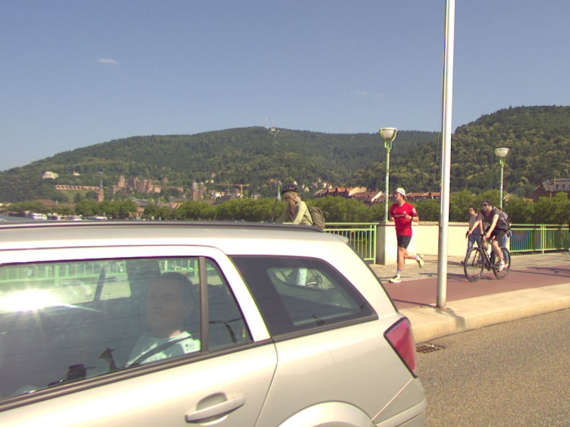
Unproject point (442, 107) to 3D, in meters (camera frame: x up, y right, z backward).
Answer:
(1.54, 2.42, -7.43)

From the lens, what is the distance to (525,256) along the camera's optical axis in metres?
15.7

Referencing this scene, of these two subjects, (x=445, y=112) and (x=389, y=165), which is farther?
(x=389, y=165)

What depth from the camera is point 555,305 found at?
26.8 feet

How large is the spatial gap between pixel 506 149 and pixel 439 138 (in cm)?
994

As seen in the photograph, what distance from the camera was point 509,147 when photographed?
15888mm

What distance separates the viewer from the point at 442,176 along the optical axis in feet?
24.0

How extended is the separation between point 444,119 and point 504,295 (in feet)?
10.4

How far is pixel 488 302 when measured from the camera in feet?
25.4

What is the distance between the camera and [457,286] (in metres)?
9.28

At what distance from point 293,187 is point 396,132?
22.1ft

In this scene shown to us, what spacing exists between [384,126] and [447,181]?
5.74m

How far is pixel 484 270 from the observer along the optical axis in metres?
10.3

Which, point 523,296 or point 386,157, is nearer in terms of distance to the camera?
point 523,296

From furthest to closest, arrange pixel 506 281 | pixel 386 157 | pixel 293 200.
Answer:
1. pixel 386 157
2. pixel 506 281
3. pixel 293 200

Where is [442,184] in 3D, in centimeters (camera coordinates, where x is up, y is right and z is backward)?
(42, 239, -733)

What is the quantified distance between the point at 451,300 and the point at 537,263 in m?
7.62

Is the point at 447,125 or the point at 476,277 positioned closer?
the point at 447,125

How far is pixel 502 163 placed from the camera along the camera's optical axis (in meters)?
16.0

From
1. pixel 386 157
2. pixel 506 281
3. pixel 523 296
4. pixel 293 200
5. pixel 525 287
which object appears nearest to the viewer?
pixel 293 200

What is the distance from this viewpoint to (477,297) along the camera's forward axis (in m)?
8.22

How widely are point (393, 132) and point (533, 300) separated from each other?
6.19 m

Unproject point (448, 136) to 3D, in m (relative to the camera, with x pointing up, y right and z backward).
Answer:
(1.12, 2.50, -7.41)
